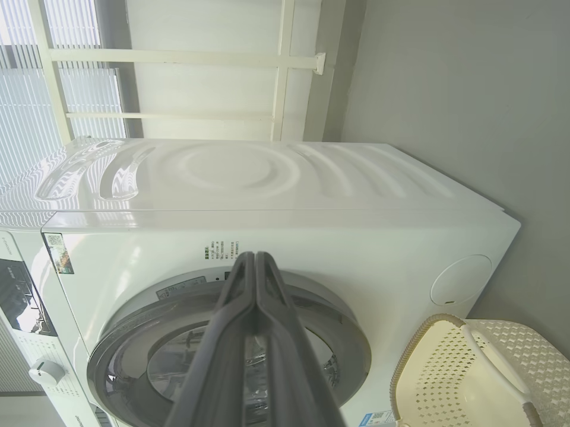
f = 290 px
Which one's further back, the spot at pixel x=88, y=74 or the spot at pixel x=65, y=209? Answer in a sentence. Comparing how far the spot at pixel x=88, y=74 and the spot at pixel x=65, y=209 are from the camera, the farther is the spot at pixel x=88, y=74.
What's the straight distance from the spot at pixel x=88, y=74 over to the spot at pixel x=65, y=209, in cm? Answer in a sentence. Measured in 3D, the distance from the spot at pixel x=88, y=74 to the spot at pixel x=65, y=209 is 105.9 centimeters.
distance camera the spot at pixel x=29, y=82
Use cm. Tell me briefly. The spot at pixel x=29, y=82 sits 108.8 centimeters from the camera.
